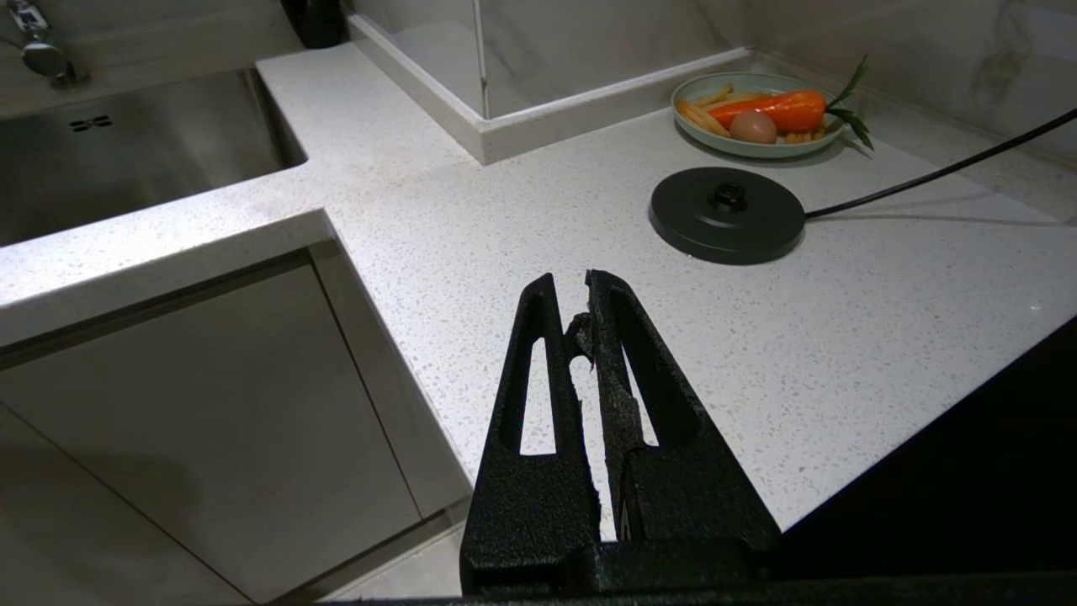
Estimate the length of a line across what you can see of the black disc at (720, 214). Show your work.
Physical span ≈ 13.9 cm
Endpoints: (652, 202), (802, 229)
Span in the image = √((802 − 652)² + (229 − 202)²) = 152 px
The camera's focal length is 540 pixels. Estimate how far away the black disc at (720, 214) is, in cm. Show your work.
Distance = focal length × physical span ÷ span in the image = 540 × 13.9 ÷ 152 = 49.4 cm
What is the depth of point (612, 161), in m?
0.617
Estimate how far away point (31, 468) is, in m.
0.590
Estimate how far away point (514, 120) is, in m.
0.607
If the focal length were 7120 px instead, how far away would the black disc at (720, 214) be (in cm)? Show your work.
Distance = focal length × physical span ÷ span in the image = 7120 × 13.9 ÷ 152 = 651.1 cm
